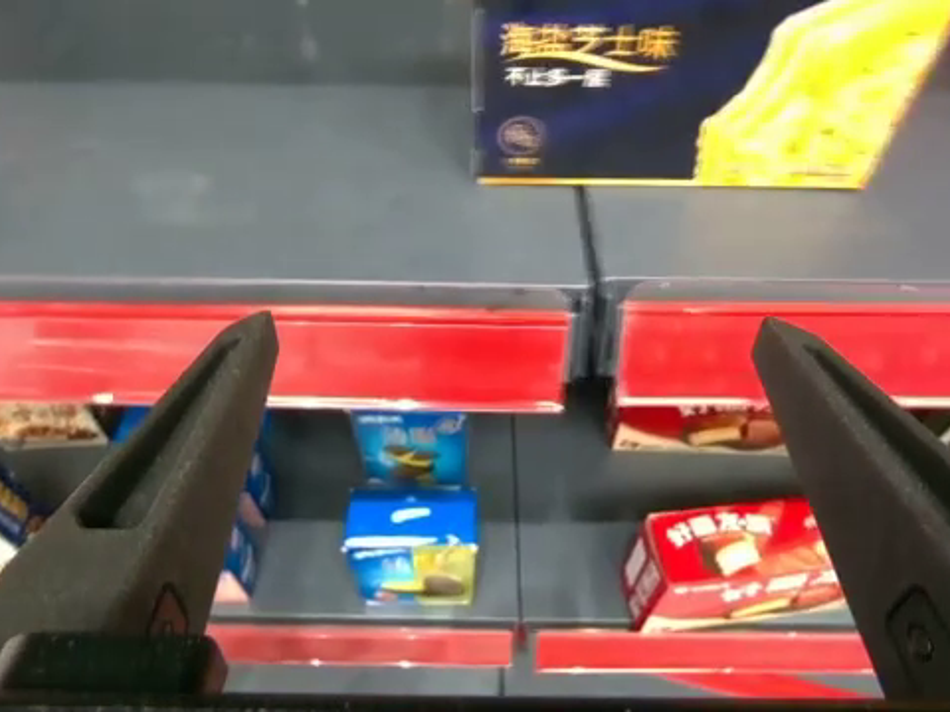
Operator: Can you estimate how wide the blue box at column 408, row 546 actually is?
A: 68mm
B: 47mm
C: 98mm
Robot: C
